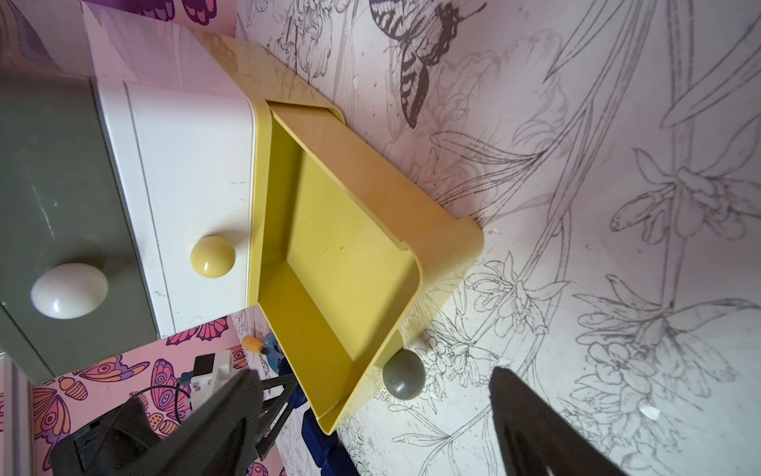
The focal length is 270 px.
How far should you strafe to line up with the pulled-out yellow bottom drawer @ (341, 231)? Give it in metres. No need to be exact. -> Left 0.03 metres.
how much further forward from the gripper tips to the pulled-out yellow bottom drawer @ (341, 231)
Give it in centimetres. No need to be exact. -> Approx. 15 centimetres.
